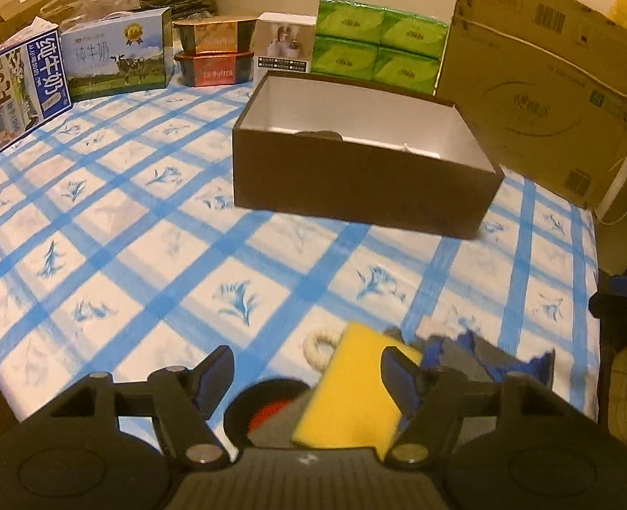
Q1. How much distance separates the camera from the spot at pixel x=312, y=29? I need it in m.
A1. Depth: 0.632 metres.

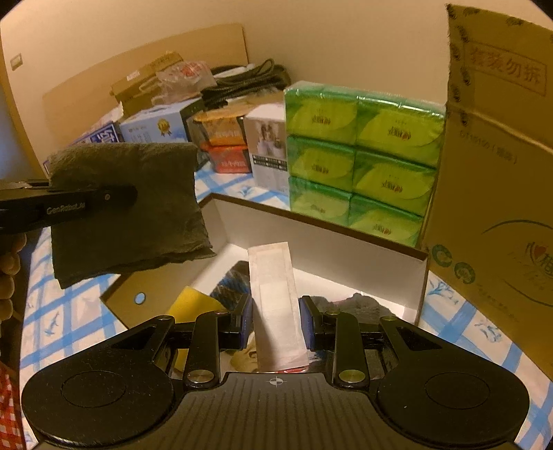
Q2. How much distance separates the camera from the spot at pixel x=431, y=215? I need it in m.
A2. Depth: 0.336 metres.

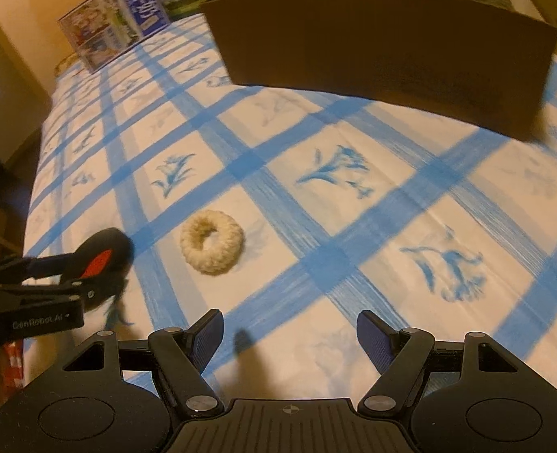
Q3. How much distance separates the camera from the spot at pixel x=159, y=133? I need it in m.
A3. Depth: 0.337 metres.

